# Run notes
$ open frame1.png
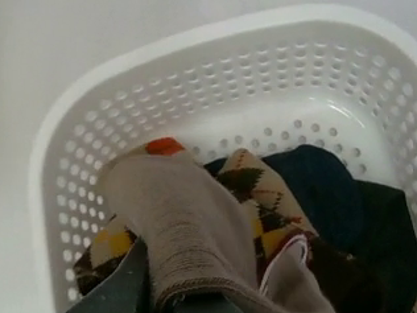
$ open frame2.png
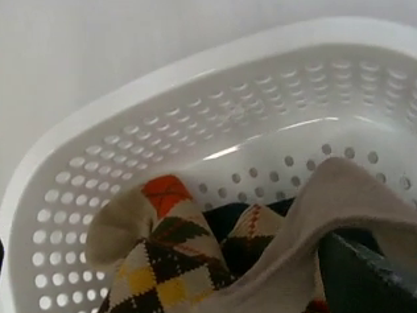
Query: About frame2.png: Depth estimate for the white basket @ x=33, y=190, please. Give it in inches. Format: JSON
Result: {"answer_in": 10.1}
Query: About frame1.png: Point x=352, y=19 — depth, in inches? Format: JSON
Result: {"answer_in": 11.6}
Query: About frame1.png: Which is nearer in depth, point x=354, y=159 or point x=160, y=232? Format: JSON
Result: {"answer": "point x=160, y=232"}
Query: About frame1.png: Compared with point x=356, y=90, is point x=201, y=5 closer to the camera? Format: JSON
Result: {"answer": false}
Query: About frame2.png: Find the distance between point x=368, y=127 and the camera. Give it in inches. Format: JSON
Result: {"answer_in": 11.2}
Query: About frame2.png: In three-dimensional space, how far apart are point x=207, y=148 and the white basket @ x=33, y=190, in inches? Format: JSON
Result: {"answer_in": 4.0}
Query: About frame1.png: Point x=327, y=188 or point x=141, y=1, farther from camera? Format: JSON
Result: {"answer": "point x=141, y=1"}
